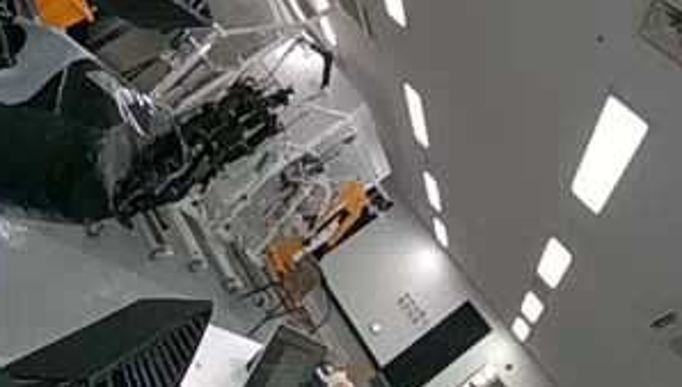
the point at [644, 1] depth estimate: 6.5 feet
measured distance the point at [648, 248] to the point at [454, 69]: 6.7 feet
estimated depth of the point at [648, 248]: 10.5 feet
est. distance the point at [504, 191] to the point at [431, 367]: 13.6 feet
